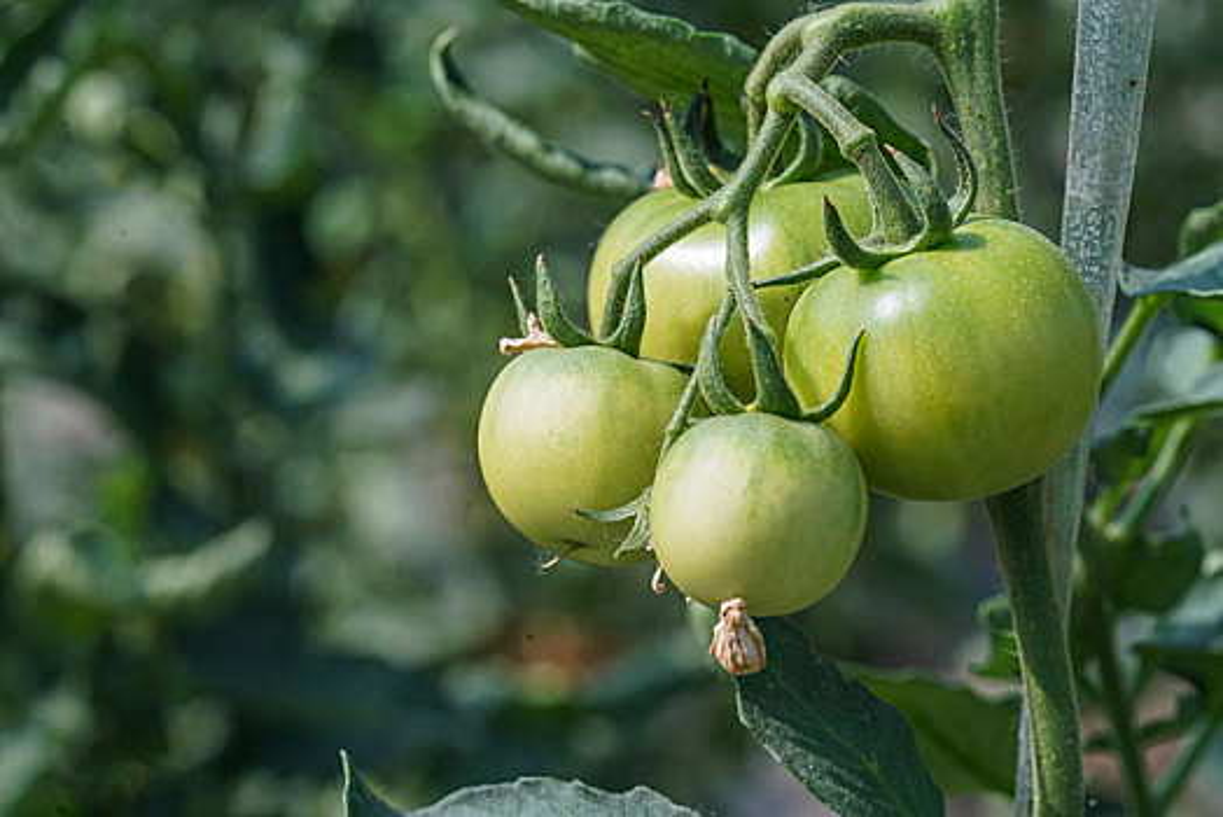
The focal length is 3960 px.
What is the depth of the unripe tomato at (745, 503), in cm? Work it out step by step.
Endpoints: (650, 511), (868, 511)
Real span ≈ 4.1 cm
Apparent span = 868 − 650 = 218 px
Depth = focal length × real span ÷ apparent span = 3960 × 4.1 ÷ 218 = 74.5 cm
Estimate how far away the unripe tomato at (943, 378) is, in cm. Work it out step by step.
Endpoints: (783, 359), (1103, 359)
Real span ≈ 6.1 cm
Apparent span = 1103 − 783 = 320 px
Depth = focal length × real span ÷ apparent span = 3960 × 6.1 ÷ 320 = 75.5 cm
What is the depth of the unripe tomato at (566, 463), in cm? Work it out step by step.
Endpoints: (584, 346), (584, 563)
Real span ≈ 4.2 cm
Apparent span = 563 − 346 = 217 px
Depth = focal length × real span ÷ apparent span = 3960 × 4.2 ÷ 217 = 76.6 cm
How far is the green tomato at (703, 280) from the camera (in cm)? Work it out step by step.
Endpoints: (603, 232), (870, 232)
Real span ≈ 5.4 cm
Apparent span = 870 − 603 = 267 px
Depth = focal length × real span ÷ apparent span = 3960 × 5.4 ÷ 267 = 80.1 cm
